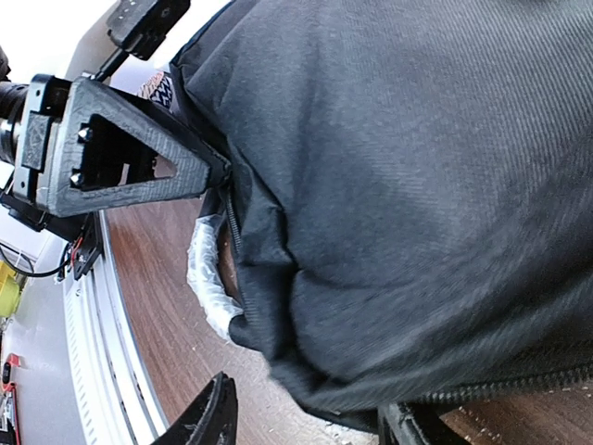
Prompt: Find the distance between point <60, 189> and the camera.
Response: approximately 11.7 centimeters

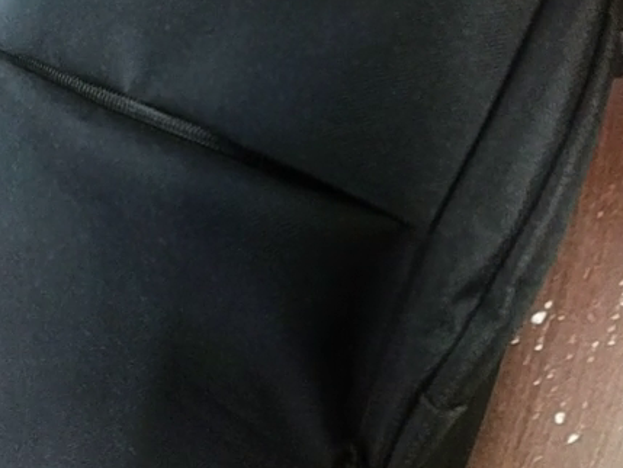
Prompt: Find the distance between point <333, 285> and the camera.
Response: approximately 10.1 centimeters

